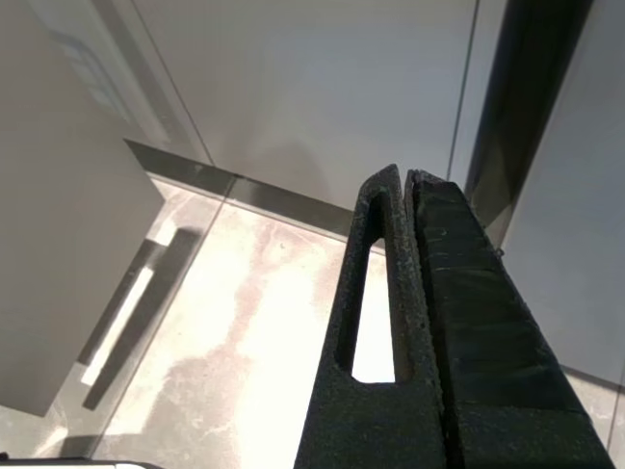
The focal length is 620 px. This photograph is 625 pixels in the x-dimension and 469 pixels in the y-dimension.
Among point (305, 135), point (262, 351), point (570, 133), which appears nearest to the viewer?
point (570, 133)

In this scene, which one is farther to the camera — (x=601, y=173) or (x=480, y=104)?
(x=480, y=104)

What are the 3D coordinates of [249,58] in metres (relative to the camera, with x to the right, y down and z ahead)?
(-0.061, -0.168, 0.587)

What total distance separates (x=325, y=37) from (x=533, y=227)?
0.24 metres

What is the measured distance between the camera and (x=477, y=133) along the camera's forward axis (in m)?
0.55

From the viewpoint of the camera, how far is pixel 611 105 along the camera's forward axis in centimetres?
33.7

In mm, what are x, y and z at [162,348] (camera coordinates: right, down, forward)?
(-210, 157, 876)

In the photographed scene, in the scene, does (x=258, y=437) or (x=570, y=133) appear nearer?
(x=570, y=133)

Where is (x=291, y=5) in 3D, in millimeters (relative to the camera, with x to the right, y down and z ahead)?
(-18, -186, 496)

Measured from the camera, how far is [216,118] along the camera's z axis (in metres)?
0.73

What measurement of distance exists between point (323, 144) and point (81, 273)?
0.34 meters

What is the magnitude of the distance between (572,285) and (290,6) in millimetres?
358

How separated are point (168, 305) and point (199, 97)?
1.098 ft

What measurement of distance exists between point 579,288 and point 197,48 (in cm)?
43.4

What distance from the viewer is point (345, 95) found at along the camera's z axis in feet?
1.89

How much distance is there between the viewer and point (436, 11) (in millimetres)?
438

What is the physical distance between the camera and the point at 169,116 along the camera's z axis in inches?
30.41

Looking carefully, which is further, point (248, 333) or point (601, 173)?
point (248, 333)

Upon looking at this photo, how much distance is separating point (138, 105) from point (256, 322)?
330mm

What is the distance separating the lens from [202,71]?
0.64 metres

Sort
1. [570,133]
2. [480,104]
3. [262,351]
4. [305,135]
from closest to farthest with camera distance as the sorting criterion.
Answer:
[570,133] → [480,104] → [305,135] → [262,351]

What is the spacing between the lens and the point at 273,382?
0.84 meters

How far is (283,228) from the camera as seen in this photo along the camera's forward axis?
3.042ft
